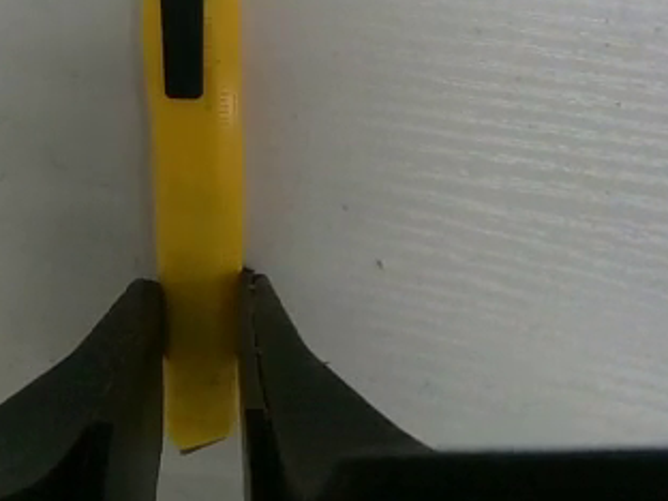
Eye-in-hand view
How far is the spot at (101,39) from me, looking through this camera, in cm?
13.8 cm
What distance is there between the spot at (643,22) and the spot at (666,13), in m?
0.004 m
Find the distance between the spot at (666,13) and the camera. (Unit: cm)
13.6 cm
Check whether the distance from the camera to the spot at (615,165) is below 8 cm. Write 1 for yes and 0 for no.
0
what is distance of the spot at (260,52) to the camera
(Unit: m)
0.139 m
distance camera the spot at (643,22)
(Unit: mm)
137 mm
